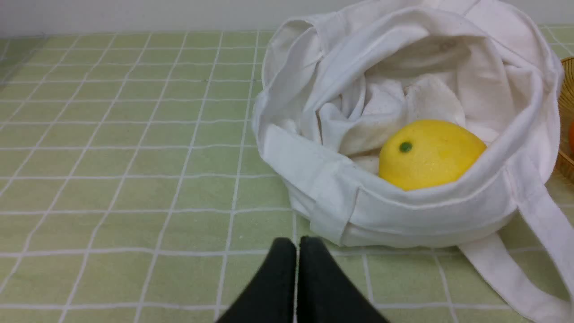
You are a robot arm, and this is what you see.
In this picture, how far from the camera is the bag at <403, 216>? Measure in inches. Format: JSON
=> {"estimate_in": 8.8}
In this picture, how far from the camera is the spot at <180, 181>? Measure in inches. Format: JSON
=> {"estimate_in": 13.2}
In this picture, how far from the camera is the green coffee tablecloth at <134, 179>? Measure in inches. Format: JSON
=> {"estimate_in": 13.4}
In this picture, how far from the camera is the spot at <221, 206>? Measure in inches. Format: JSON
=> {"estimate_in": 12.4}
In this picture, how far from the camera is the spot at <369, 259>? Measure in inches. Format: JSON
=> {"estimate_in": 10.9}
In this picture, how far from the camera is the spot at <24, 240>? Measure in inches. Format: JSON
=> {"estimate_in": 11.5}
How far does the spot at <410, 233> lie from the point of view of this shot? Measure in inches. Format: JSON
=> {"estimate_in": 9.2}
